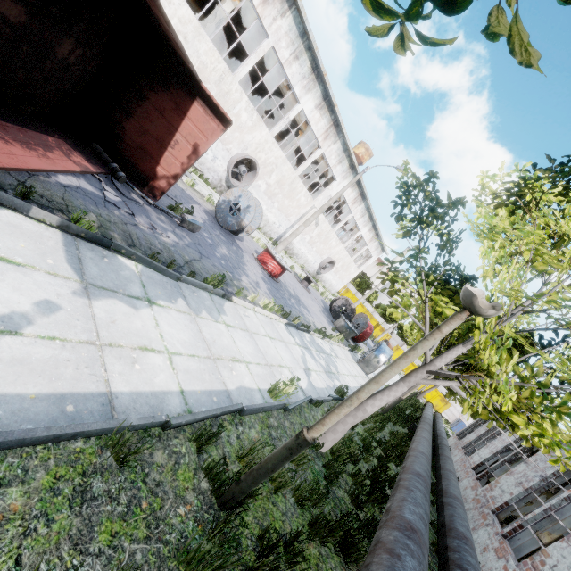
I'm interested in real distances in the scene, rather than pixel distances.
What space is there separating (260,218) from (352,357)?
1009 centimetres

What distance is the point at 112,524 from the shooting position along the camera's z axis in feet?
7.26

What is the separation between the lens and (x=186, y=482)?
295 centimetres

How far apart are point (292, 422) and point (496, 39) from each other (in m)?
5.87

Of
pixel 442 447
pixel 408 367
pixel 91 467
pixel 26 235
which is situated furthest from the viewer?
pixel 408 367

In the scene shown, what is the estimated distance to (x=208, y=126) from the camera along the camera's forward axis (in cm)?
759

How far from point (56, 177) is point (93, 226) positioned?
1.40 meters

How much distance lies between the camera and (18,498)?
1903mm

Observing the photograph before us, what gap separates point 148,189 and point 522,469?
17.3 meters

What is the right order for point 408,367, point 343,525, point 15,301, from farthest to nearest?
point 408,367 > point 343,525 > point 15,301

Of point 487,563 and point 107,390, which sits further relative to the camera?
point 487,563

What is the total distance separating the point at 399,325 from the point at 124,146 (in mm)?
61528

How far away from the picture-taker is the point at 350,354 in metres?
17.5

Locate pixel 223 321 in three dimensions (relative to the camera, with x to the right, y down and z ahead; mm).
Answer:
(-1381, 805, 6359)

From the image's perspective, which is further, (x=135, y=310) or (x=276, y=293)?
(x=276, y=293)

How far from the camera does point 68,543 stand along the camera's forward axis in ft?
6.37

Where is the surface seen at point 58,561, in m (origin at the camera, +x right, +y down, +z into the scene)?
(-1.47, 1.79, 1.85)

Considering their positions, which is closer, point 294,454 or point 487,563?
point 294,454

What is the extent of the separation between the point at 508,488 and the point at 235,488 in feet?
43.8

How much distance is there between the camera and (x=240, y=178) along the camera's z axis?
19781mm

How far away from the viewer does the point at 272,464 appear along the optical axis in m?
2.87

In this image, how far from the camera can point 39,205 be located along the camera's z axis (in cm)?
414

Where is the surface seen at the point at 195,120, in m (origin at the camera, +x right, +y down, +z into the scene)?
(-2.33, -4.27, 7.41)
